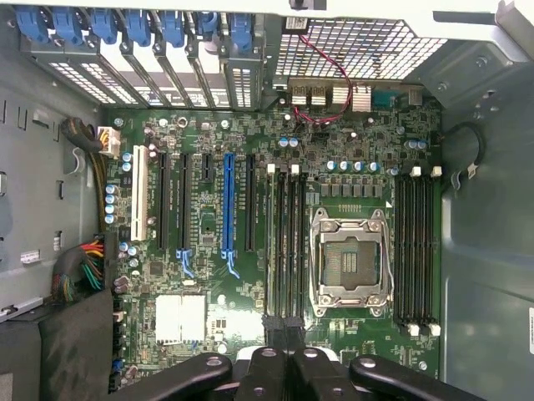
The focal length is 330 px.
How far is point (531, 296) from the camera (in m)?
0.22
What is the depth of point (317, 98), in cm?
30.1
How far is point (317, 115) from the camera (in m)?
0.32
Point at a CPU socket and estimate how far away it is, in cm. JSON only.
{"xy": [351, 276], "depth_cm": 31.2}
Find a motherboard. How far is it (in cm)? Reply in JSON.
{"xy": [247, 216], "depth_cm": 31.1}
